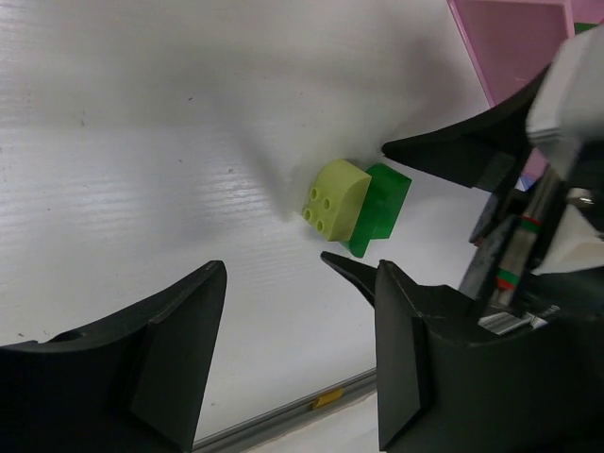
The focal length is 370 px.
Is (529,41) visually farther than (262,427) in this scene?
No

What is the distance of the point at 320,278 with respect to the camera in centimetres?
30.8

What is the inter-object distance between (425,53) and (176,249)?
207 mm

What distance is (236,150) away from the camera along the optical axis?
0.703 ft

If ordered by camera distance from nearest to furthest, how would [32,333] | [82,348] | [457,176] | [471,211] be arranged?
[82,348] < [32,333] < [457,176] < [471,211]

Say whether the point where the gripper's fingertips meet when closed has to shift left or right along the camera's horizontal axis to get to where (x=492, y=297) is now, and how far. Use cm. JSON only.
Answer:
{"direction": "right", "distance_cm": 8.1}

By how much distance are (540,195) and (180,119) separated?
17.2 centimetres

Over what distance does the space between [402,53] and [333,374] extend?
316mm

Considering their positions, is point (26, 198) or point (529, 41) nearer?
point (26, 198)

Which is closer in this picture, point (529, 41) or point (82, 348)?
point (82, 348)

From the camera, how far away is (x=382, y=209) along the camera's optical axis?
0.824 feet

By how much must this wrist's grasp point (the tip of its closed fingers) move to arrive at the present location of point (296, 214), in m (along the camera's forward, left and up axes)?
(0.112, -0.002, 0.027)

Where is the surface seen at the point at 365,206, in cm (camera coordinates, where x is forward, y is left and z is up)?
(25.2, -4.3, 1.6)

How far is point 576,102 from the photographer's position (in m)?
0.098

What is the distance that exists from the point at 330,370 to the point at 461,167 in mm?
257

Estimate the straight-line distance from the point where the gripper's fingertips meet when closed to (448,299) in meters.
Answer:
0.065

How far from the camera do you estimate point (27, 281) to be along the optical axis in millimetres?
192

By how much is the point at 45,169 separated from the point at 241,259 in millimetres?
125

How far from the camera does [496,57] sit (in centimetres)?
25.2

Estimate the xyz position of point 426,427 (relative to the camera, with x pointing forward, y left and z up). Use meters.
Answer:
(0.070, -0.024, -0.038)

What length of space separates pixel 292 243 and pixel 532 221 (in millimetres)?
161

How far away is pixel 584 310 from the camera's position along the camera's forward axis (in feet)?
0.524

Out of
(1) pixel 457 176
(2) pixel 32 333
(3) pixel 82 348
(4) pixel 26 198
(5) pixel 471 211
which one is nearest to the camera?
(3) pixel 82 348

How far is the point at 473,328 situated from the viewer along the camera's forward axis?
3.14 inches

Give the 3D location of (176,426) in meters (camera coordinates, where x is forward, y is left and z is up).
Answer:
(0.099, 0.034, -0.053)

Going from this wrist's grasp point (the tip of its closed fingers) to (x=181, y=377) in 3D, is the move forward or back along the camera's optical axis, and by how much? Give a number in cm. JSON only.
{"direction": "back", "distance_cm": 4.7}

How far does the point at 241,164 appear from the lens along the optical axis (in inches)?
8.68
